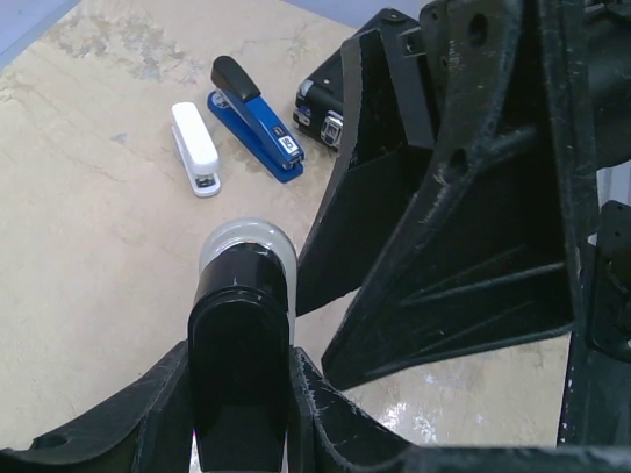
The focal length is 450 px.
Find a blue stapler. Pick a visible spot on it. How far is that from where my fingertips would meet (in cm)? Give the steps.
Where the fingertips would meet: at (241, 357), depth ~ 14.8 cm
Blue stapler: at (237, 104), depth ~ 49.0 cm
Forward = object depth - fingertip depth = 49.0 - 14.8 = 34.2 cm
Right of the fingertips ~ -2.3 cm
Down from the fingertips ~ -21.8 cm
Distance = sqrt(forward**2 + right**2 + down**2) = sqrt(34.2**2 + (-2.3)**2 + (-21.8)**2) = 40.6 cm
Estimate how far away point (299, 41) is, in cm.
61.3
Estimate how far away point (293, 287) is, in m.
0.165
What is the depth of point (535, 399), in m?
0.419
